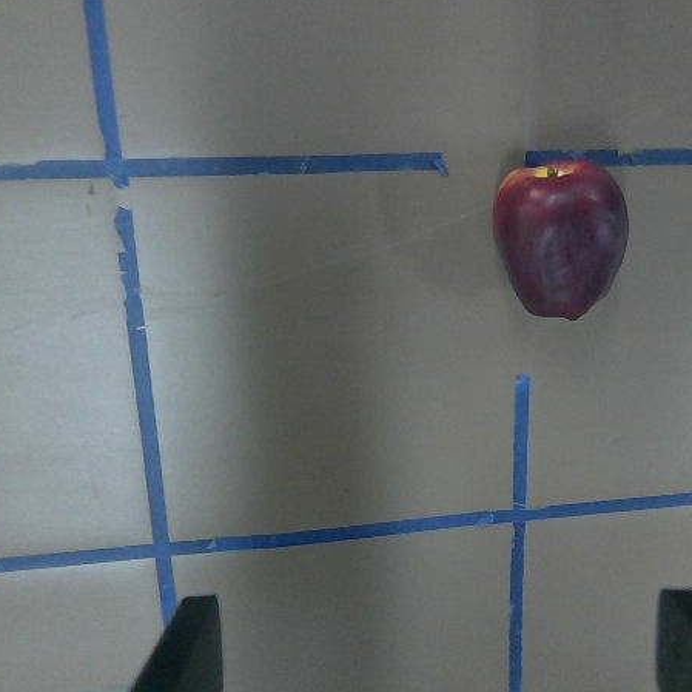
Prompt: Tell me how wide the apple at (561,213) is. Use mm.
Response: approx. 71 millimetres

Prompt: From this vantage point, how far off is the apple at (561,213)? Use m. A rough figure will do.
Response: approx. 0.38 metres

